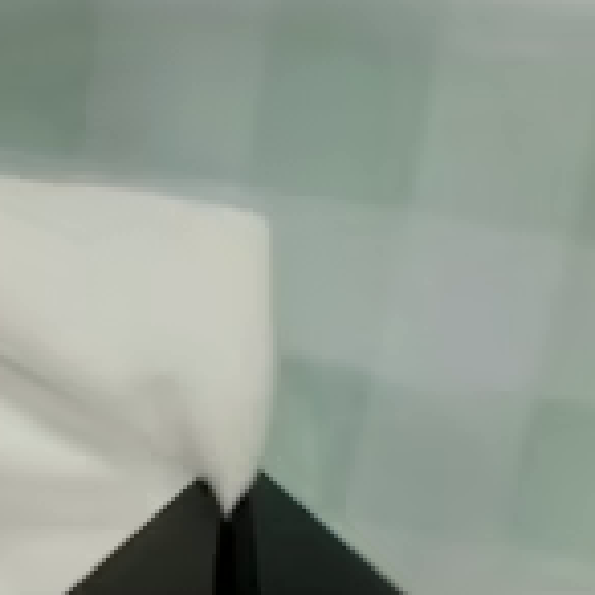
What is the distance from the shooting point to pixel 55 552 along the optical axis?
23.2cm

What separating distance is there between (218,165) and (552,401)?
3.96 inches

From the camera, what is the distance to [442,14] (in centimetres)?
22.1

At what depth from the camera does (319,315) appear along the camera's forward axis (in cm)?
22.9

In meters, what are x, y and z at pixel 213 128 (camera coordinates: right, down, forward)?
(-0.020, -0.040, 0.221)

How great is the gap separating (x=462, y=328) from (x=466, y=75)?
60mm

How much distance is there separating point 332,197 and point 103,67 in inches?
2.44

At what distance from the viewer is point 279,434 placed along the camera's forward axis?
232 mm

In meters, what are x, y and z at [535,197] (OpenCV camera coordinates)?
(0.057, -0.024, 0.229)

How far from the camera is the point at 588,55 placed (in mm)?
225

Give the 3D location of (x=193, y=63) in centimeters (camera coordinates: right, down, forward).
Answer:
(-2.4, -5.5, 21.9)

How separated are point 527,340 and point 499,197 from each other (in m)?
0.036

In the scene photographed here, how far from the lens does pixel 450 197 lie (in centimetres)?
22.7

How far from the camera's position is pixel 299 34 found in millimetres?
220

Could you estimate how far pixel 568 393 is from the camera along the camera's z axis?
9.29 inches

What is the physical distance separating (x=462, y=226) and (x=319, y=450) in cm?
6.5

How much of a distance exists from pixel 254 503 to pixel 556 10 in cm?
13.4

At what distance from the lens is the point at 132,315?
0.734ft
